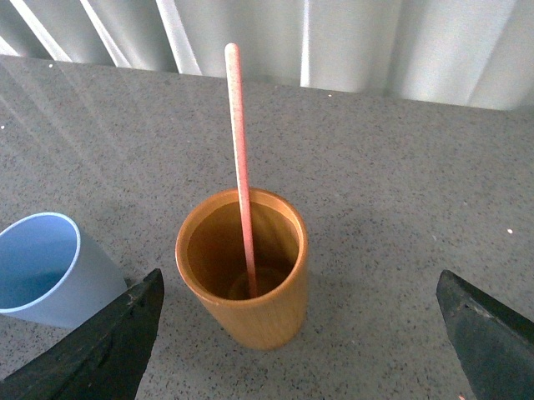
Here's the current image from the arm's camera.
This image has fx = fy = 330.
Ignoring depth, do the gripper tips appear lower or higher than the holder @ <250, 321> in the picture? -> higher
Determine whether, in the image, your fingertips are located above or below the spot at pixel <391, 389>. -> above
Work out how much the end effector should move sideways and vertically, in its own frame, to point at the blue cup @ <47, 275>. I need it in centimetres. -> 20.7 centimetres left, 13.5 centimetres down
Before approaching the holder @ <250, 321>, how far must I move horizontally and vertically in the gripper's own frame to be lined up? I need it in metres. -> 0.018 metres left, 0.095 metres down
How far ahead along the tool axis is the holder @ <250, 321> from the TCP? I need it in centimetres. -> 6.5 centimetres
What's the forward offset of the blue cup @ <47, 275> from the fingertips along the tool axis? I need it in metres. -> 0.149 metres
